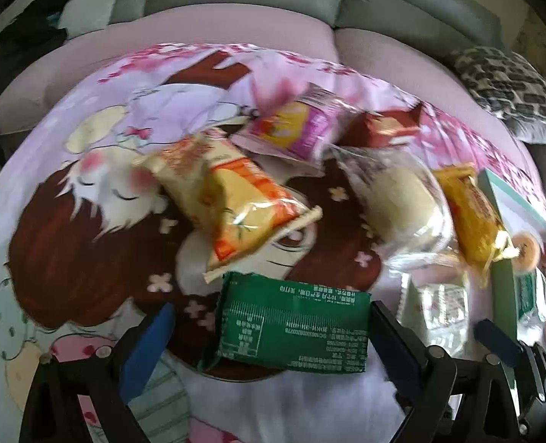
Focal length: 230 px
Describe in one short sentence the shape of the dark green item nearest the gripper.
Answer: It is roughly rectangular.
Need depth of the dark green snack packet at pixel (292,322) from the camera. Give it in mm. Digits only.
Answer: 94
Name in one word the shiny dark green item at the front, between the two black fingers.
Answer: Packet
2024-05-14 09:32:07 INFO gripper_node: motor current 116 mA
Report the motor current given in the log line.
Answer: The motor current is 116 mA.
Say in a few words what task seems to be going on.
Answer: Picking up wrapped snacks
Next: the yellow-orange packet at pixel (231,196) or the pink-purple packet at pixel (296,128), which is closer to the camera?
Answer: yellow-orange packet
